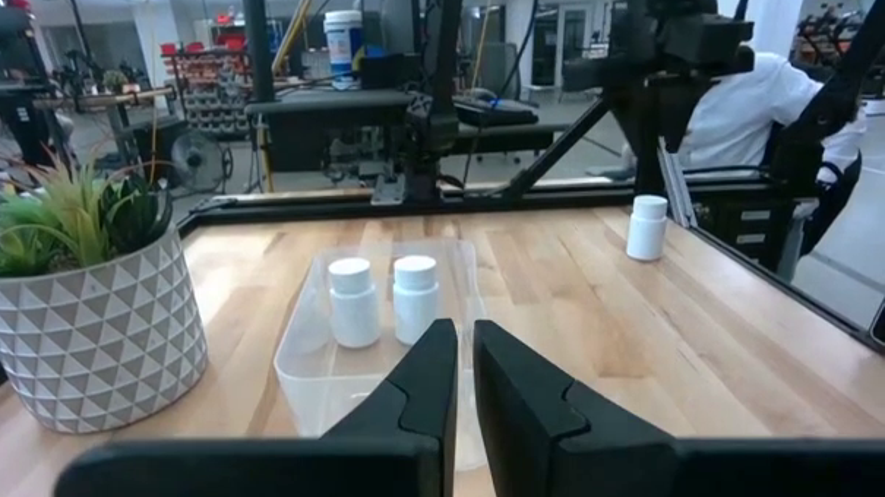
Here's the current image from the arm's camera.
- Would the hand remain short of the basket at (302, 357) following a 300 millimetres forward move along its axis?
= nope
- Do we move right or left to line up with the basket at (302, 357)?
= left
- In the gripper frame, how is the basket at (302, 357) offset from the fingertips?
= 100 millimetres left, 135 millimetres down, 210 millimetres forward
